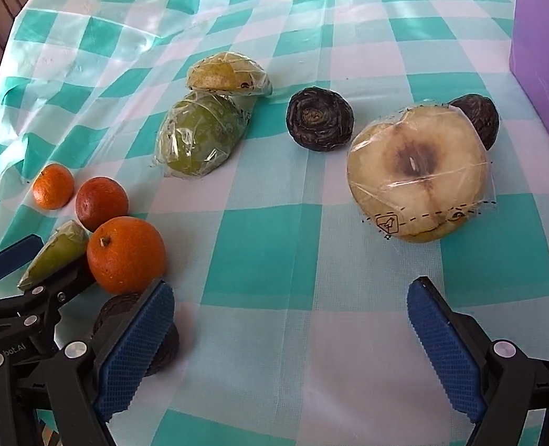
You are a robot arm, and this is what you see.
Find the distance between the wrapped green fruit @ x=203, y=135 and the camera. Measure in inches. Reply in plain English.
=> Looking through the camera, the wrapped green fruit @ x=203, y=135 is about 7.5 in away.
How far does point x=90, y=23 lie from the point of view of this shot, in inches? Reply in plain English.
=> From the lens, point x=90, y=23 is about 13.9 in away.
How far off is point x=239, y=100 from whoever took this picture, in inches? Reply in plain English.
=> Along the camera's viewing axis, point x=239, y=100 is 8.3 in out.
What is the distance between the camera and point x=277, y=25, in inches? Reply in plain English.
=> From the viewpoint of this photo, point x=277, y=25 is 12.4 in away.
how far away is the wrapped green fruit @ x=203, y=135 from point x=277, y=25
Measure in inches. Reply in plain English.
=> A string stretched from point x=277, y=25 to the wrapped green fruit @ x=203, y=135 would measure 8.4 in.
i need the depth for point x=527, y=4
Measure in inches. Reply in plain English.
=> In camera coordinates, point x=527, y=4 has a depth of 4.6 in.
So how far away from us is point x=459, y=44 in this picture, in inches? Reply in plain English.
=> In this image, the depth of point x=459, y=44 is roughly 8.2 in.
